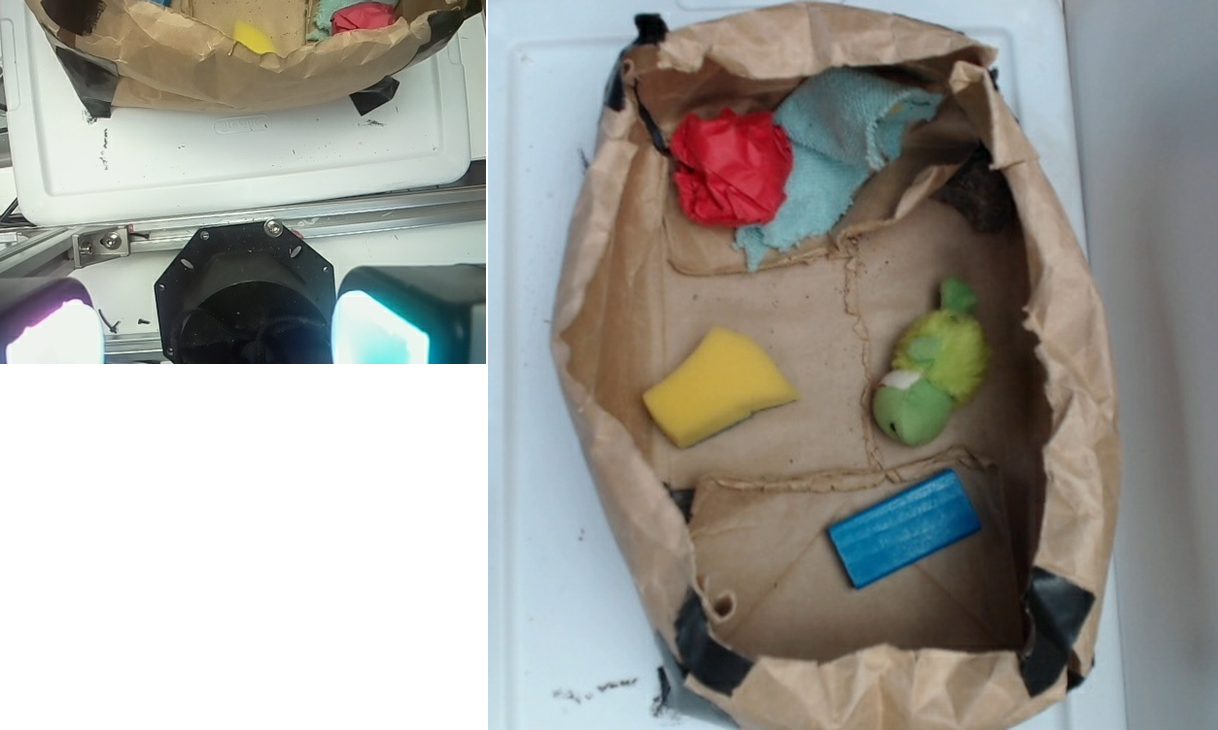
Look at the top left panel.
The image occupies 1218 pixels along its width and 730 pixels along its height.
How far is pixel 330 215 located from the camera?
288 millimetres

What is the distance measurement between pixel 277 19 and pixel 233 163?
4.92 inches

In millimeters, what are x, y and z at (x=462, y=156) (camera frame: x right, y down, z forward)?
(198, -23, 297)

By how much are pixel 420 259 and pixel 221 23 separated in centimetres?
26.9

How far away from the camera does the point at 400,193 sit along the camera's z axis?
295mm

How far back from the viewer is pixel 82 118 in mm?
266

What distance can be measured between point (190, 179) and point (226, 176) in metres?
0.03

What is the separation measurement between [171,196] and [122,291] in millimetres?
93

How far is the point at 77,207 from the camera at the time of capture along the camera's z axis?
0.853 feet

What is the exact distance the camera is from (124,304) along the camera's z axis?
0.26 metres

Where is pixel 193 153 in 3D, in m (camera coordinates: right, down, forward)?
(-0.042, -0.024, 0.275)

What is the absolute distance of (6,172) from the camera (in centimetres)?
26.0

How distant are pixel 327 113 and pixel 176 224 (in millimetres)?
163

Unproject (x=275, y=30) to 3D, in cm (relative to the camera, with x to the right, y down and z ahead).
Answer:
(2.8, -12.5, 26.7)

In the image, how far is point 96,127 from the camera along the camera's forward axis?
0.875 ft

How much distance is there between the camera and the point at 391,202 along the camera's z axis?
0.963 feet

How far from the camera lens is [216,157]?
277 millimetres

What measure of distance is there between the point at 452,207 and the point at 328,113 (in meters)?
0.14
